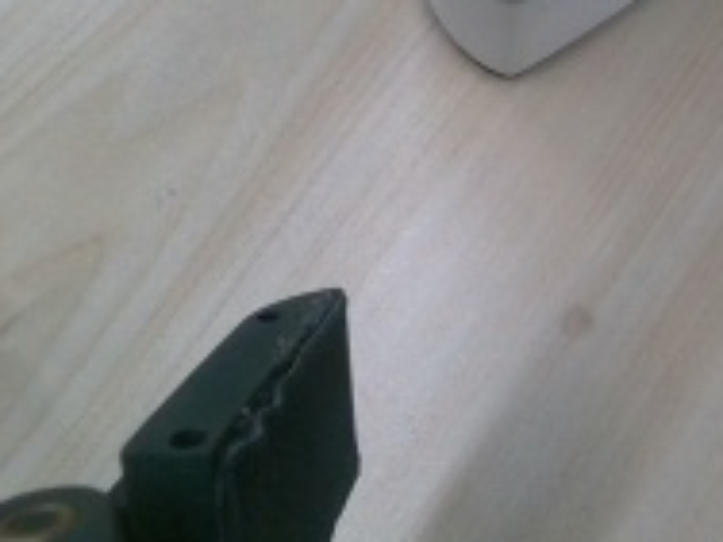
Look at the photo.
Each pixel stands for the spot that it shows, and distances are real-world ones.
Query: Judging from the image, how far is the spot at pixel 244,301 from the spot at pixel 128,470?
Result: 93 mm
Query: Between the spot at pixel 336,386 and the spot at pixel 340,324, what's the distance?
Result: 7 mm
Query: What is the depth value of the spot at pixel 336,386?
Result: 96 mm
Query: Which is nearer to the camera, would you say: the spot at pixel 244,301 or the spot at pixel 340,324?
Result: the spot at pixel 340,324
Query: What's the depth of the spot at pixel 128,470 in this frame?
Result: 72 mm
